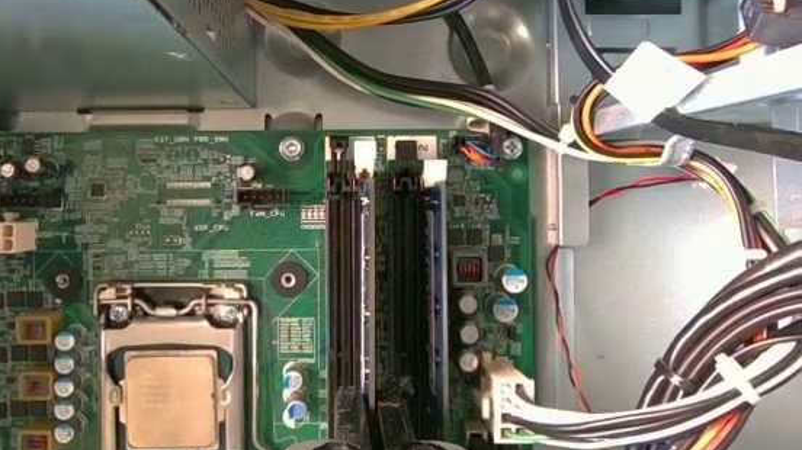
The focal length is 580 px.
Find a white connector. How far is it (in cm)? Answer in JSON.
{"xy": [503, 379], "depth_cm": 16.7}
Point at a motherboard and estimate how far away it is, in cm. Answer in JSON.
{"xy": [109, 311], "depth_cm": 18.8}
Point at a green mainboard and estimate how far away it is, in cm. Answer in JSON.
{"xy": [148, 212], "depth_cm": 19.2}
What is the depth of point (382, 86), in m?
0.186
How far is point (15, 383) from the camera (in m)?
0.190
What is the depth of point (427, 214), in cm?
17.2
